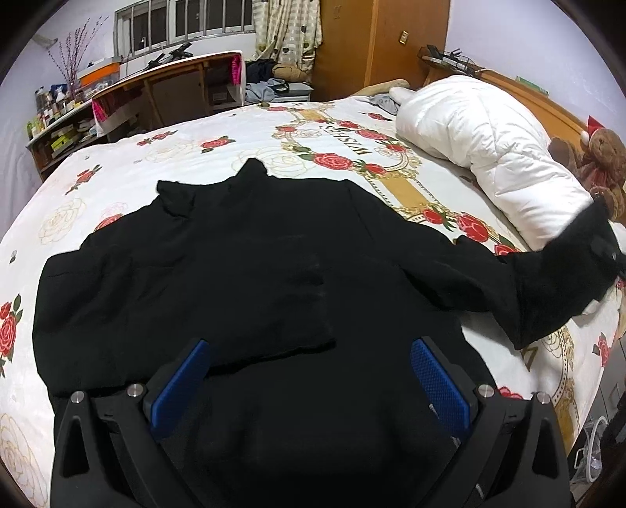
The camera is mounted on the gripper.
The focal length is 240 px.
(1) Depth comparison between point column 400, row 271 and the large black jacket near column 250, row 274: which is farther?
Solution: point column 400, row 271
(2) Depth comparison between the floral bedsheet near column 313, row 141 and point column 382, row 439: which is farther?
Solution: floral bedsheet near column 313, row 141
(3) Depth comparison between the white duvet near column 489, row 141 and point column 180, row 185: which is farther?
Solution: white duvet near column 489, row 141
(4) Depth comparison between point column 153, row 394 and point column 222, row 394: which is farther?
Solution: point column 222, row 394
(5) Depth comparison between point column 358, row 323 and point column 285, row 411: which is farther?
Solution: point column 358, row 323
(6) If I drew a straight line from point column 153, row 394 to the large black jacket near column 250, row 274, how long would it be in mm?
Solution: 164
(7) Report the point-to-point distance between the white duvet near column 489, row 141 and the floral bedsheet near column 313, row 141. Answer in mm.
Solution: 480
